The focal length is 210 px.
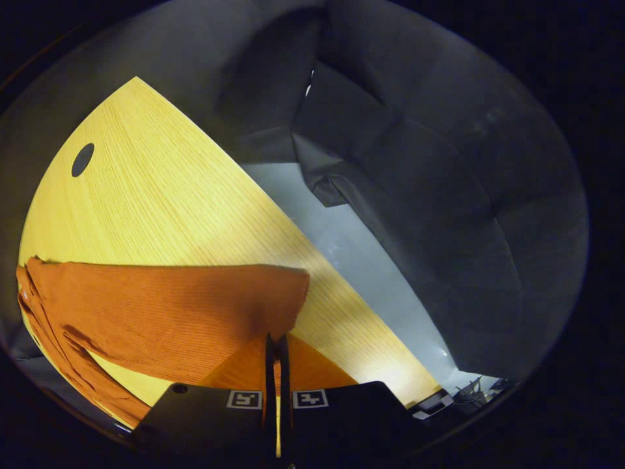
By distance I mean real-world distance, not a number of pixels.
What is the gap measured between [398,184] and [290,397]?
0.64 meters

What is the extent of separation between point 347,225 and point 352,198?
0.18 m

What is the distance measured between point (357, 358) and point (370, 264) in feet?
3.03

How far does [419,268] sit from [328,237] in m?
0.47

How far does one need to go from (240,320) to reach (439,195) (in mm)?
550

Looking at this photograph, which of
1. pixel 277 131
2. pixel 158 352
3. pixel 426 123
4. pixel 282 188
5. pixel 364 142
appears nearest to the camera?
pixel 158 352

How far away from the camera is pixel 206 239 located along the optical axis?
11.9 cm

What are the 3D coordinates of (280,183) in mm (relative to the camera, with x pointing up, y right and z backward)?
(299, -156, -1041)

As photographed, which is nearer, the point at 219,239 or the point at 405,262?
the point at 219,239

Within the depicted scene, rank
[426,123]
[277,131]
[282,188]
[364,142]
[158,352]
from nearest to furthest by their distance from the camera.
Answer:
[158,352] < [426,123] < [364,142] < [277,131] < [282,188]

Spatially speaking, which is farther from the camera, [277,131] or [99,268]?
[277,131]

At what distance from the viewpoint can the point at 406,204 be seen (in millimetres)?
623

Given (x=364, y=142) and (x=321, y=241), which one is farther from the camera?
(x=321, y=241)

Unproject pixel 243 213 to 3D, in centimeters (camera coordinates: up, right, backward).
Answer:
(1.5, -4.1, -12.0)

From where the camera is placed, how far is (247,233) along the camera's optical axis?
0.396 ft

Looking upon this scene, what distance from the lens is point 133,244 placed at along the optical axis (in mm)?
114

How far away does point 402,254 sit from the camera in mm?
790

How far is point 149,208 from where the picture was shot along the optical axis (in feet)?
0.38

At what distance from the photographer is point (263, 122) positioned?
59.9 cm

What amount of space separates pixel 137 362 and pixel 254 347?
132 millimetres

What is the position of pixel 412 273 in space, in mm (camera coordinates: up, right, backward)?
(-176, 423, -793)

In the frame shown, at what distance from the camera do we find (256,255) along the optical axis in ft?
0.40

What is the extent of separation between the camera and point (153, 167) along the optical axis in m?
0.12
